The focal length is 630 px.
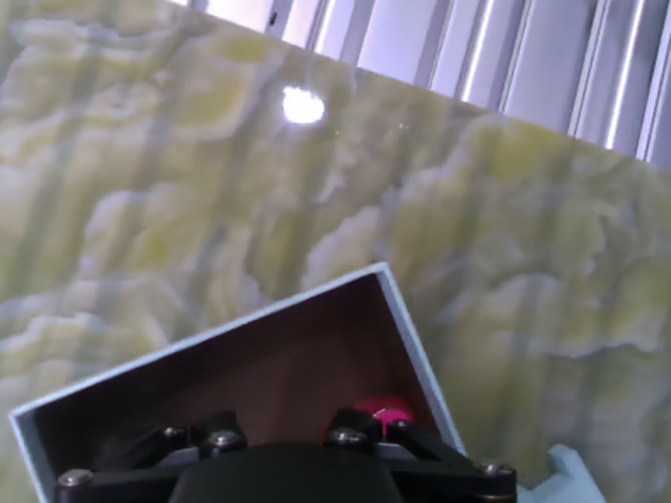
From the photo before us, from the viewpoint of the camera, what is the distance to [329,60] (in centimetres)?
31.4

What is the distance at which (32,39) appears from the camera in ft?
0.954

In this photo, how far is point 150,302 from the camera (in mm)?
290

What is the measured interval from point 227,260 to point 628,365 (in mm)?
205

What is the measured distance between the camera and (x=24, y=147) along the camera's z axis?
11.28 inches

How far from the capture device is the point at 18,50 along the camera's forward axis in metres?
0.289

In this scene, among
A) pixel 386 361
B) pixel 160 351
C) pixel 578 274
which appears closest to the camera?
pixel 160 351

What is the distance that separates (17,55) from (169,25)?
72 mm

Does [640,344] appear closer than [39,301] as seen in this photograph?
No

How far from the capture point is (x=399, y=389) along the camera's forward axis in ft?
0.987

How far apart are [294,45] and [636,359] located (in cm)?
23.1

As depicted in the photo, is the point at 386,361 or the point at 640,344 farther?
the point at 640,344

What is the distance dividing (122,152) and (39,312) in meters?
0.083

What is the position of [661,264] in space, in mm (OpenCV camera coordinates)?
(165, 7, 334)

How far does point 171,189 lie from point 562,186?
196mm

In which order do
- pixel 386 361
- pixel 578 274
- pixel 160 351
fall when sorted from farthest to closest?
1. pixel 578 274
2. pixel 386 361
3. pixel 160 351

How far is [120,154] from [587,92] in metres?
0.239

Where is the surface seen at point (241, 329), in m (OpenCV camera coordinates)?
(-0.044, 0.036, 0.294)

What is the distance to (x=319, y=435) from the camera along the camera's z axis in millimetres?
297

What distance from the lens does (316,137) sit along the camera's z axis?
0.310 m

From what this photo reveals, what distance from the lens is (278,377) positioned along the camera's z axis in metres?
0.296

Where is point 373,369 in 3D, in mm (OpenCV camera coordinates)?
(18, 56, 304)

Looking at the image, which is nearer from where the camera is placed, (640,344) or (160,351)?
(160,351)
